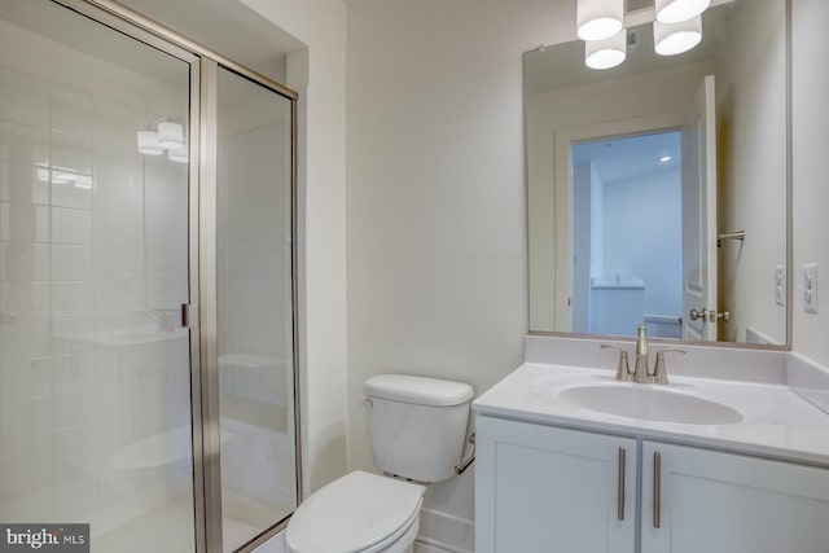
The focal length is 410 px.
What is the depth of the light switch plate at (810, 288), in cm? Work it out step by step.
Opposite edges: (810, 262), (810, 313)
Actual size ≈ 13.1 cm
Apparent size = 313 - 262 = 51 px
Distance = focal length * actual size / apparent size = 410 * 13.1 / 51 = 105.3 cm
